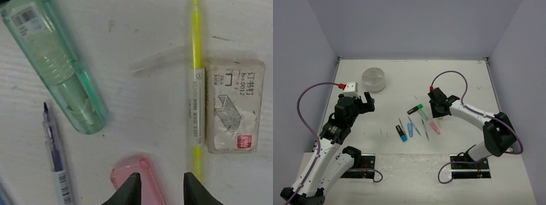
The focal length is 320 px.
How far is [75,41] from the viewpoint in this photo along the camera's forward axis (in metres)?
0.193

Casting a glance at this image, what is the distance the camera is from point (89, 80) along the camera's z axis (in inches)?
7.74

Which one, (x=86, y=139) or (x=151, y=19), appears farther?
(x=86, y=139)

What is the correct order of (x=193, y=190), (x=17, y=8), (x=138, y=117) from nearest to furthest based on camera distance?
(x=193, y=190) < (x=17, y=8) < (x=138, y=117)

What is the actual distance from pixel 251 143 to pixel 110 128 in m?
0.088

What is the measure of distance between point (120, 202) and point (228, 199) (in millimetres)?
130

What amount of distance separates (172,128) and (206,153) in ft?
0.092

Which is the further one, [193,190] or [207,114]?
[207,114]

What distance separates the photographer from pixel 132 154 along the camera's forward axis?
0.210 m

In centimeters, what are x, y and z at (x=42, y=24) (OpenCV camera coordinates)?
(-5.0, -4.1, 18.0)

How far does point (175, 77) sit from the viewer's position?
192mm

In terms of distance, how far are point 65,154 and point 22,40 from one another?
0.077m

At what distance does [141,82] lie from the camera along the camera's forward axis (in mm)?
196

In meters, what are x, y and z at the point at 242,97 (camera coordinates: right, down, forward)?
(0.060, -0.003, 0.175)

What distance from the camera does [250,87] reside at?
0.173 m

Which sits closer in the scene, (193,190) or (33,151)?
(193,190)

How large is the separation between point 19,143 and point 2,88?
0.123 ft

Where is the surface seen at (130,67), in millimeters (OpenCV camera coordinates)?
(-3, -21, 194)

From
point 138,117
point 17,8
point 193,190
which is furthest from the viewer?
point 138,117

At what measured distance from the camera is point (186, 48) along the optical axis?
18.7 centimetres

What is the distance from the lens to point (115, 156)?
211 millimetres

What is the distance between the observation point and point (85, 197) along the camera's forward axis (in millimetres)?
223

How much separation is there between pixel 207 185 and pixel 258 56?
0.091 metres
